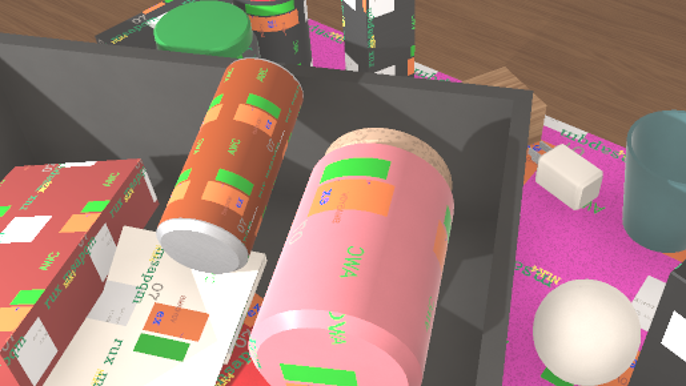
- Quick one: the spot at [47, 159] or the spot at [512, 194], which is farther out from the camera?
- The spot at [47, 159].
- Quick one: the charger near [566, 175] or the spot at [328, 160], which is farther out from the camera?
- The charger near [566, 175].
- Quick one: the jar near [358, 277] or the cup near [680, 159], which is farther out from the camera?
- The cup.
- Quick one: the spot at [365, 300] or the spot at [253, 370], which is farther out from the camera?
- The spot at [253, 370].
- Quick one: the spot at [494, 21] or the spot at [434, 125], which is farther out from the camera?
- The spot at [494, 21].
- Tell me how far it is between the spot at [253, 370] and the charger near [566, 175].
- ~28.7 centimetres.
